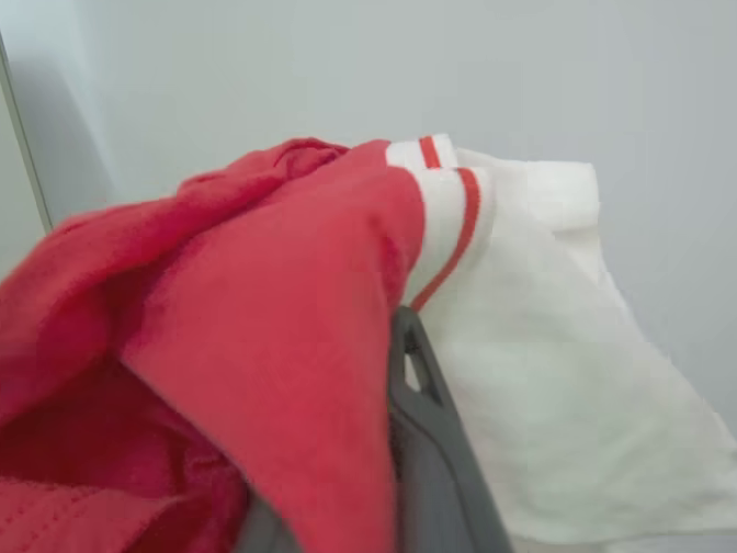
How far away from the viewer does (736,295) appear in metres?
0.457

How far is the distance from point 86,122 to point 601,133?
0.842 m

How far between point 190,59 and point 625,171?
1.898ft

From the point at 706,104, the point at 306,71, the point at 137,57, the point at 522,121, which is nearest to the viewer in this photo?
the point at 706,104

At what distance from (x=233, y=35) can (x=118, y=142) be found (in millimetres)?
334

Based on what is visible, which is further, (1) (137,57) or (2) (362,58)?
(1) (137,57)

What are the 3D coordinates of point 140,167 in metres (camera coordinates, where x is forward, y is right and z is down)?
(0.887, -0.376, -0.179)

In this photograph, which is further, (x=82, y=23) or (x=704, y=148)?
(x=82, y=23)

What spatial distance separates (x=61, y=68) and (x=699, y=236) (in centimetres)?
98.8

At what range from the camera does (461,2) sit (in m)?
0.507

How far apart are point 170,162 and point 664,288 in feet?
2.310

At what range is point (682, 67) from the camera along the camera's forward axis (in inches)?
16.67

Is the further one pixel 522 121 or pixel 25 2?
pixel 25 2

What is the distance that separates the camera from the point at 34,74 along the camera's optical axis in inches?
38.26

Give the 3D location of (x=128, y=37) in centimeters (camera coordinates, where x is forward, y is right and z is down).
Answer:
(79.4, -35.4, -35.1)

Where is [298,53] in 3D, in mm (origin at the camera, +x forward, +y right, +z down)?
(633, -84, -262)

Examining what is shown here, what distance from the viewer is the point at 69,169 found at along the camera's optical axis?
3.316ft

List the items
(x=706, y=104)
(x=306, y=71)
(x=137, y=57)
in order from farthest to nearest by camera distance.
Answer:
(x=137, y=57)
(x=306, y=71)
(x=706, y=104)

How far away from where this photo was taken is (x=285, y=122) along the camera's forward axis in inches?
26.83

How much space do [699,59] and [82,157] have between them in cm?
96.4

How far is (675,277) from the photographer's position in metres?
0.481

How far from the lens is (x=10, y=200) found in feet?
2.451

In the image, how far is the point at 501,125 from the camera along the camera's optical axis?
1.723 feet
